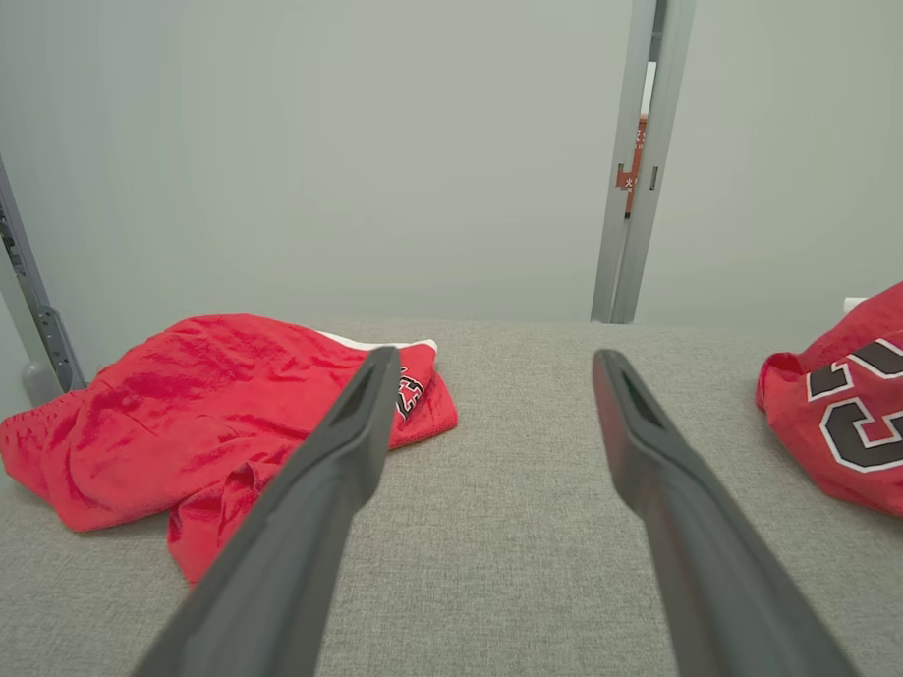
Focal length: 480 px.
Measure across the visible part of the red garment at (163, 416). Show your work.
Real span ≈ 19.4 cm
Opposite edges: (77, 530), (242, 314)
Span in pixels = √((242 − 77)² + (530 − 314)²) = 272 px
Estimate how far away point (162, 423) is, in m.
0.316
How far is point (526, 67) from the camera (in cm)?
65.9
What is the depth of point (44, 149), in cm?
71.1
